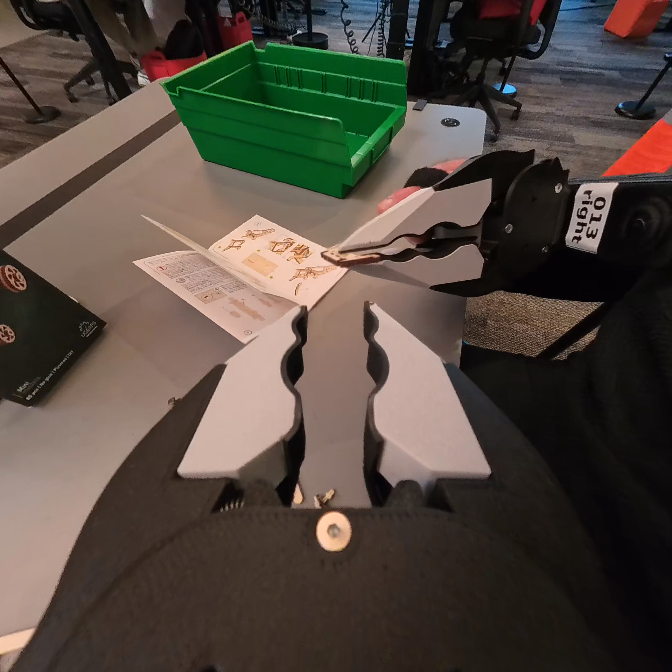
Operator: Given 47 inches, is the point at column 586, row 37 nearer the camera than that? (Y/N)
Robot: N
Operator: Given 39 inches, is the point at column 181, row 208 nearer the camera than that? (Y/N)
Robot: Y
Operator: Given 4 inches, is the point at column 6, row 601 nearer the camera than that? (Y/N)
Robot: N
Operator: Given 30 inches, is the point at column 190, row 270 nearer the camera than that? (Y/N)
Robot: Y
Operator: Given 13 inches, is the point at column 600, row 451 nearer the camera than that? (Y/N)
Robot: Y
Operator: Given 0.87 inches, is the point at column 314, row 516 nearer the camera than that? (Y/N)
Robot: N
